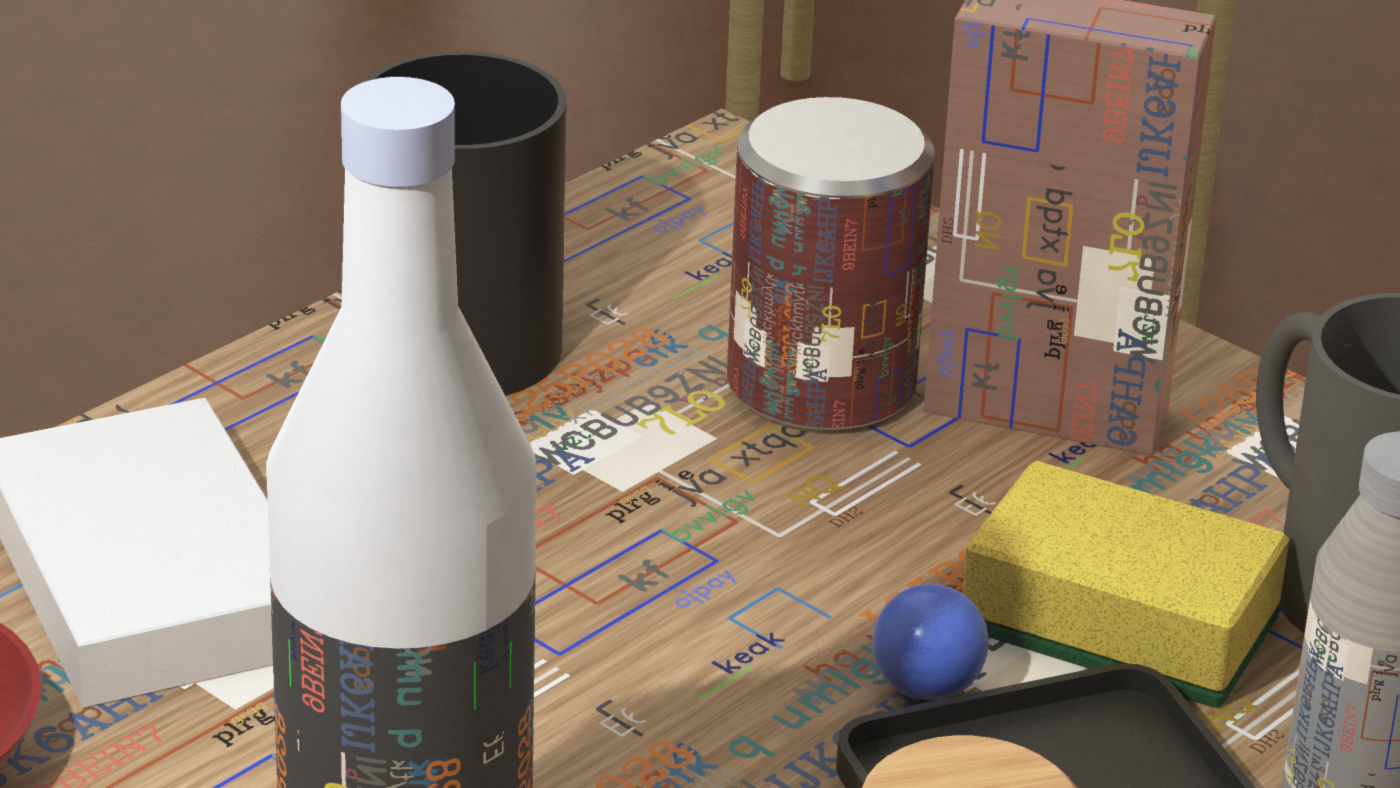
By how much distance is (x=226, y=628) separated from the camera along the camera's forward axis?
48.63 inches

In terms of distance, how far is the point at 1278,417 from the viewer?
132.7cm

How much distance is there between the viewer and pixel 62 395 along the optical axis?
2.909 meters

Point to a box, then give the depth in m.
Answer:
(140, 549), 1.261 m

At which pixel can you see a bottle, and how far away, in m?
[401,498], 0.990 m

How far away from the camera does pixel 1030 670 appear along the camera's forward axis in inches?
49.81

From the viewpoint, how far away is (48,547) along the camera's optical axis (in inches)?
49.62

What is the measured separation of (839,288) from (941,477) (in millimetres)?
82

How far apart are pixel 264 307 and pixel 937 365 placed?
1.707 metres

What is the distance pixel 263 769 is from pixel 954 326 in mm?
334

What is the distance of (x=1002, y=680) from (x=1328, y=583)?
0.154 meters

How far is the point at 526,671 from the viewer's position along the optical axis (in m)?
1.048

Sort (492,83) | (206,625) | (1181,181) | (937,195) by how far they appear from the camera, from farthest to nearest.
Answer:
1. (937,195)
2. (492,83)
3. (1181,181)
4. (206,625)

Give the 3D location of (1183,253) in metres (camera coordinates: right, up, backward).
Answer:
(0.181, 0.053, -1.362)

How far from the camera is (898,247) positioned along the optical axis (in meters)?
1.351

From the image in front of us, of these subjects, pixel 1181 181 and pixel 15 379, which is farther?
pixel 15 379

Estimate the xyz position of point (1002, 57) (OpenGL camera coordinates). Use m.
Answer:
(0.110, 0.122, -1.316)

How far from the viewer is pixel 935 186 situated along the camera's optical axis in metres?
3.253

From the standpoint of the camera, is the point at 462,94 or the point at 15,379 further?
the point at 15,379
